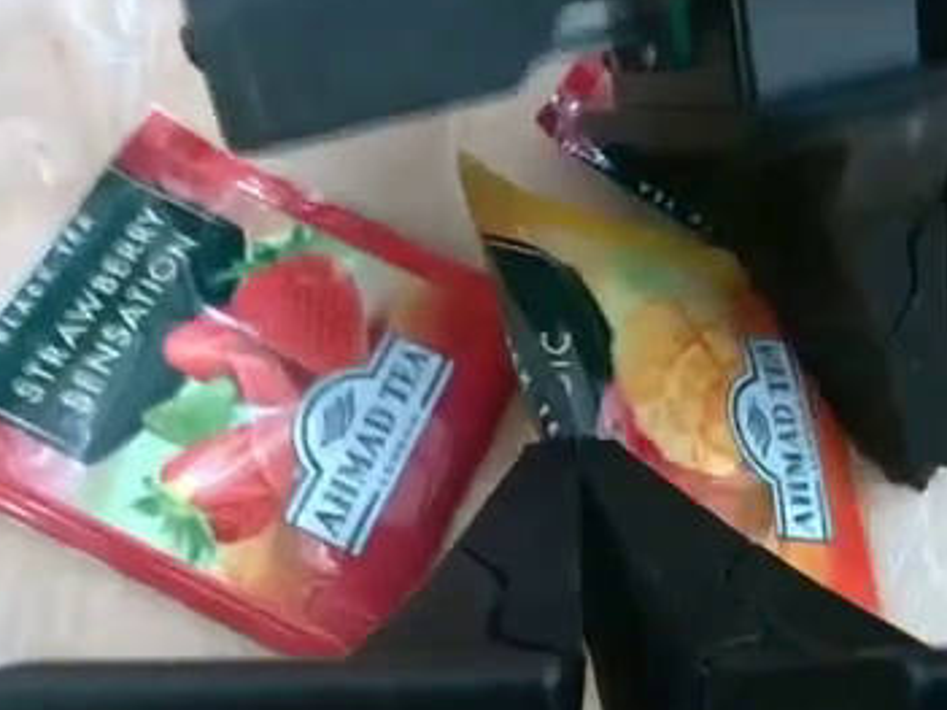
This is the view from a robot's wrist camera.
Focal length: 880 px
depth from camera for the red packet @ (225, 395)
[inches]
5 inches
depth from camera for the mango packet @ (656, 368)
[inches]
5 inches
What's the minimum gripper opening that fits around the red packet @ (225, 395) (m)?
0.07 metres
